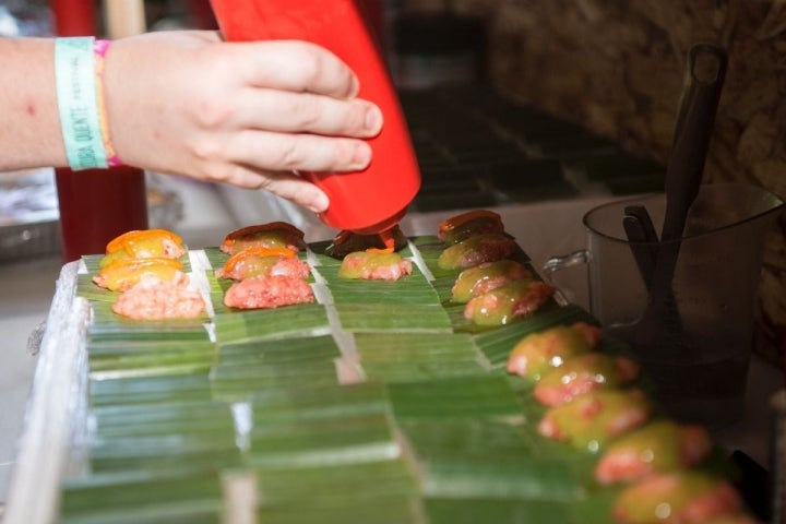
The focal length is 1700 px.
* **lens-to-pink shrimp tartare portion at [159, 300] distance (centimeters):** 82.2
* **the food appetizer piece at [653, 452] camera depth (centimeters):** 67.4
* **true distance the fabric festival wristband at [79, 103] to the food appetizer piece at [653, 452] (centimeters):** 30.8
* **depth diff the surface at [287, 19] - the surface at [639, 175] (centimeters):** -36.0
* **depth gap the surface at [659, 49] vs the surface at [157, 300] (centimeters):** 31.6
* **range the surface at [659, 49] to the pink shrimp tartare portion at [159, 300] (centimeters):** 46.0
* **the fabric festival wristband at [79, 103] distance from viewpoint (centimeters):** 78.1
